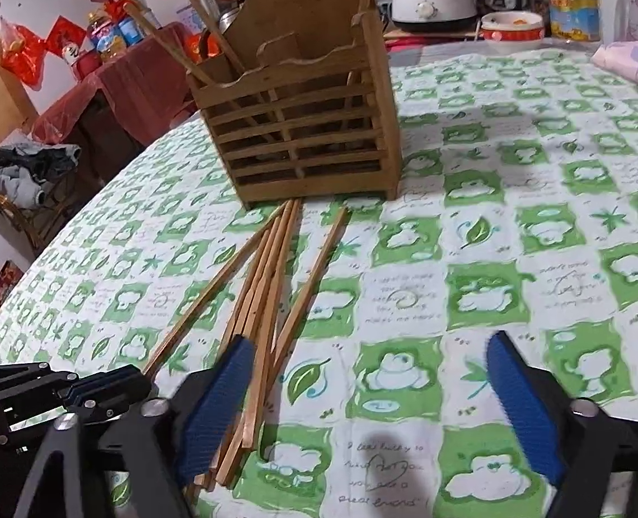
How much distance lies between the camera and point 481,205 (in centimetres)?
21.2

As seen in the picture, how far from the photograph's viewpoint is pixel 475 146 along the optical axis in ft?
0.871

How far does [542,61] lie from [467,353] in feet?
1.656

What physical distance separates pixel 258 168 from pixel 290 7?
5.38 inches

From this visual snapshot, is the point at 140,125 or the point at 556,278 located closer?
the point at 556,278

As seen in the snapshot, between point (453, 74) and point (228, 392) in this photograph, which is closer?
point (228, 392)

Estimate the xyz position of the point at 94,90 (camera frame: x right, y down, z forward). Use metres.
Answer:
(-1.145, -0.791, 1.287)

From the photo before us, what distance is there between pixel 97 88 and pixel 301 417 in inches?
71.56

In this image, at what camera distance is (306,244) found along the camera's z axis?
0.245 metres

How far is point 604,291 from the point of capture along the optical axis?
0.134m

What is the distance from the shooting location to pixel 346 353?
17.1 centimetres

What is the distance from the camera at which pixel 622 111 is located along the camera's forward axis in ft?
0.782

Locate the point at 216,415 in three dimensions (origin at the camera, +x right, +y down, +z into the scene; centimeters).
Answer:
(-2.9, 4.3, 8.5)

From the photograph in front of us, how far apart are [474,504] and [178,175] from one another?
1.562ft

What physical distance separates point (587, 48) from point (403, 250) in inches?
23.22

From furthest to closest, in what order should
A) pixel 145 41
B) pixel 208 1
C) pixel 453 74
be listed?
1. pixel 208 1
2. pixel 145 41
3. pixel 453 74

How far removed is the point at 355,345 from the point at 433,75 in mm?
432

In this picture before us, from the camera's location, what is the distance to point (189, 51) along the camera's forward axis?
5.871 feet

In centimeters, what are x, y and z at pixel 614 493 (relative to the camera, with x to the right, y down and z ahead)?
(10.9, 9.6, 7.2)

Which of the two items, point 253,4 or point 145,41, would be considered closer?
point 253,4

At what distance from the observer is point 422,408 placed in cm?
13.6

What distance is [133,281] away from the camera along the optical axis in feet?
0.940

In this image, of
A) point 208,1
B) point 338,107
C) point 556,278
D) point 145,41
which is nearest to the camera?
point 556,278
